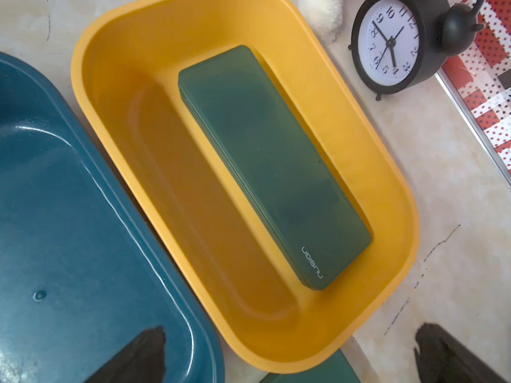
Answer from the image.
Query: If horizontal pixel positions are counted from the image's right edge, is the alarm clock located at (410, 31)'s value smaller or larger than the gripper's?
Result: smaller
Query: Turn this picture through a full turn: is the alarm clock then on the right or left of it?
Result: right
